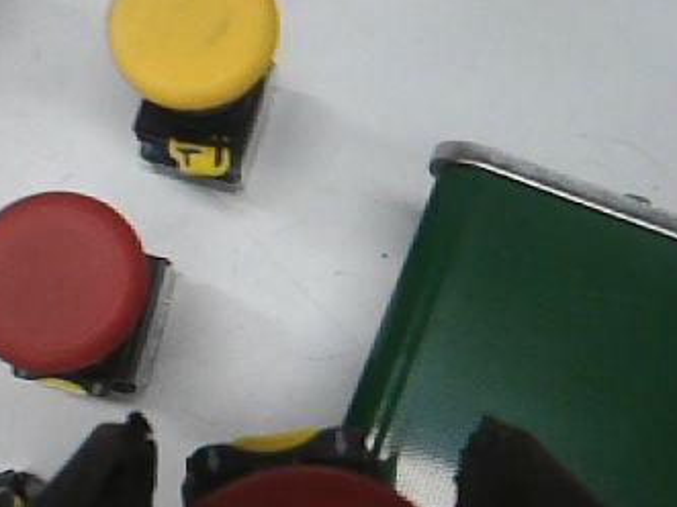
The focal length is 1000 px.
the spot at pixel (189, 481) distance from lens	5.4 inches
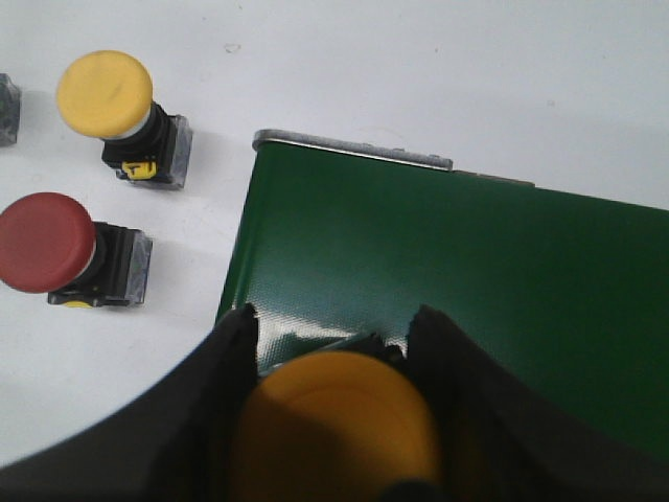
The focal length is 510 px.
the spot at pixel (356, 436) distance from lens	3.8 inches
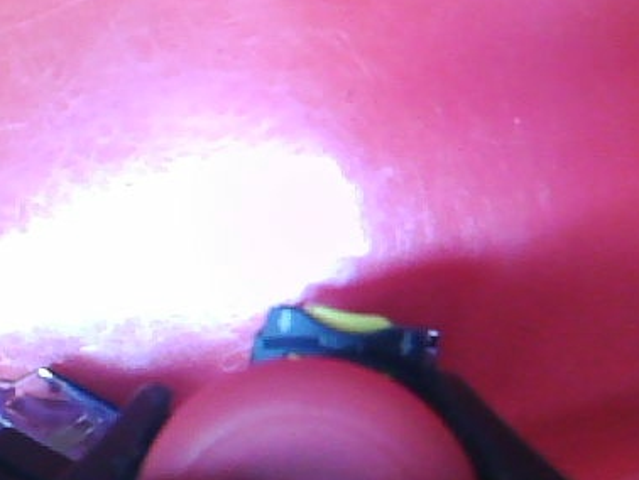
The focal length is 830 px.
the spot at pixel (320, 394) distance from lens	3.4 inches
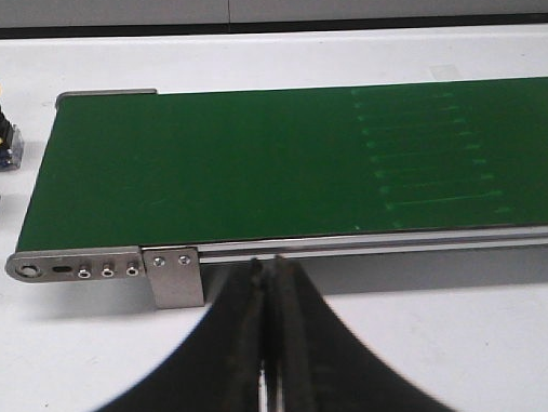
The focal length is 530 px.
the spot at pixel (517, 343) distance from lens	14.4 inches
